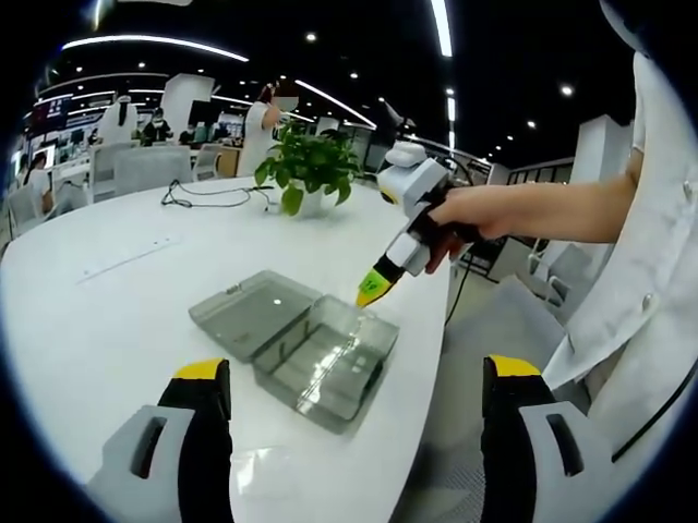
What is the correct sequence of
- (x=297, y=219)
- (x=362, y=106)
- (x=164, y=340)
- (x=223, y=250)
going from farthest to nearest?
(x=362, y=106)
(x=297, y=219)
(x=223, y=250)
(x=164, y=340)

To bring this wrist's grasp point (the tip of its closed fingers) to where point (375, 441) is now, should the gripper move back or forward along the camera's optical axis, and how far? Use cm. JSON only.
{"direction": "forward", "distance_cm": 6.6}

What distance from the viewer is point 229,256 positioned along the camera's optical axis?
16.64 inches

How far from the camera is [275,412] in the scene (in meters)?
0.187

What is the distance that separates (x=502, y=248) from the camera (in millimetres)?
2438

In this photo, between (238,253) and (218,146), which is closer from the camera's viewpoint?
(238,253)

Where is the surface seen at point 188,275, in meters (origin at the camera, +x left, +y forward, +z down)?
(0.293, 0.330, 0.027)

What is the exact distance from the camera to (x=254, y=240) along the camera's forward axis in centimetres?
51.7

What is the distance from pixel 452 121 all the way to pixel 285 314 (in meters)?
5.259

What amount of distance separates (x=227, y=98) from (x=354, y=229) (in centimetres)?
544.3

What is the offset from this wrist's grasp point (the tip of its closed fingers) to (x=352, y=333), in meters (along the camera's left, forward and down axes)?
(0.005, 0.206, 0.049)

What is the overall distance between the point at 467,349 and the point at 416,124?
5654 mm

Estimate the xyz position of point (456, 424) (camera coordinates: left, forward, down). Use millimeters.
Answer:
(-123, 202, 197)

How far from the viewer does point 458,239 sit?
26.6 centimetres

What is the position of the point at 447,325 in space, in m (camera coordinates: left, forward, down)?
(-0.180, 0.401, 0.125)

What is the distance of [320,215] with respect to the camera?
82.5 cm

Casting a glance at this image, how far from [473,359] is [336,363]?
0.643 feet

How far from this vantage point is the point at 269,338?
22.6 cm

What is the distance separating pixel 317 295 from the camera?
0.332m

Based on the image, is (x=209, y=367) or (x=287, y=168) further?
(x=287, y=168)

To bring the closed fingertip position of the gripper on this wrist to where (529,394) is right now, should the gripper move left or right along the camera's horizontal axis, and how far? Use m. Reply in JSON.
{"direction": "right", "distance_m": 0.064}

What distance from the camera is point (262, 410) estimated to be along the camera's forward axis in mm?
184

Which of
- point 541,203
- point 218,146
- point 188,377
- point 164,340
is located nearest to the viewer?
point 188,377

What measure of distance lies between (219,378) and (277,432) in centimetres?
15.1

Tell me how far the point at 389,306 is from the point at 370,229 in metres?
0.449

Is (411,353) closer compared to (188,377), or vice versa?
(188,377)

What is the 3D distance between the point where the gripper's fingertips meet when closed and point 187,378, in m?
0.088
